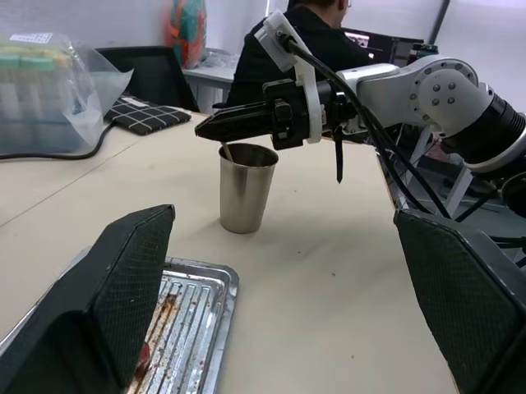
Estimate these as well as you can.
| length (the cup @ [245, 182]) | 9.6cm. |
| the cup @ [245, 182] real width | 5.0cm. |
| the cup @ [245, 182] camera depth | 31.7cm. |
